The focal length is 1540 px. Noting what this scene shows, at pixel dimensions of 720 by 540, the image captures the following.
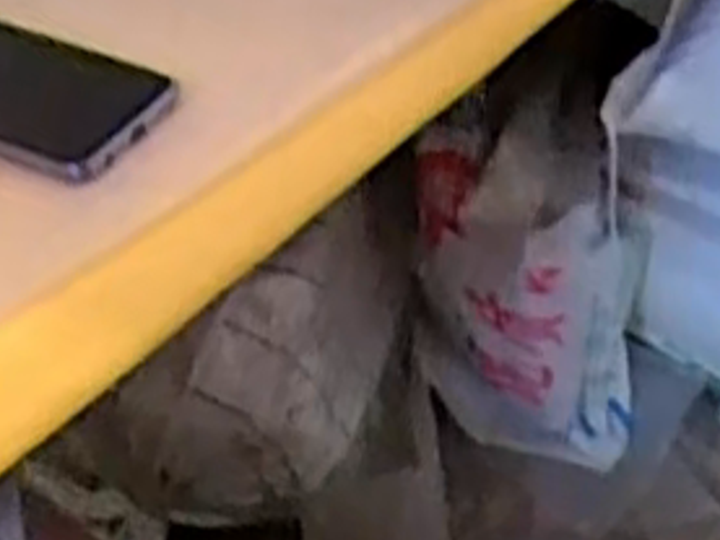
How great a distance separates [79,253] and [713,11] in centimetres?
51.7

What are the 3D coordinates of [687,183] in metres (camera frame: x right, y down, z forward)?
(0.268, -0.071, 1.247)

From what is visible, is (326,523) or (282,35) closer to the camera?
(282,35)

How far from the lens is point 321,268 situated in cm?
121.3

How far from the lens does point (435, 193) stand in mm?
1275

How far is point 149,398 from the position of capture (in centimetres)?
117.7

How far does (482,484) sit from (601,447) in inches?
4.38

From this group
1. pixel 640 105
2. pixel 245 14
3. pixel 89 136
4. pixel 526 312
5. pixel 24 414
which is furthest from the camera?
pixel 526 312

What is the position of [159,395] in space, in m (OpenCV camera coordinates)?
(-0.150, 0.094, 1.178)

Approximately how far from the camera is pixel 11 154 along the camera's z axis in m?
0.683

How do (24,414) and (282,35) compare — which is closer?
(24,414)

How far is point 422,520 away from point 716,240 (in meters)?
0.333

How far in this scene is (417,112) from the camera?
70.6 centimetres

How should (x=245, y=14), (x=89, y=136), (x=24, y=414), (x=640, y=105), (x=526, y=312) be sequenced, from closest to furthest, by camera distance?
(x=24, y=414) → (x=89, y=136) → (x=245, y=14) → (x=640, y=105) → (x=526, y=312)

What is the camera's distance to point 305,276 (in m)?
1.210

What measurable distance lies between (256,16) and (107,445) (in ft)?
1.432

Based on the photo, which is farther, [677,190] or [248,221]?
[677,190]

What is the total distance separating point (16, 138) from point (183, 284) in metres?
0.104

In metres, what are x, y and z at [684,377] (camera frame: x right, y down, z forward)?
(0.288, 0.096, 1.360)

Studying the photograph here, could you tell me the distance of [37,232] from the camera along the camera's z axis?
668 mm

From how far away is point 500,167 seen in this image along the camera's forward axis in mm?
1298

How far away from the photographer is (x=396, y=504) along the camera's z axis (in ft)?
3.976

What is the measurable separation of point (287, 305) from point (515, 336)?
182 mm
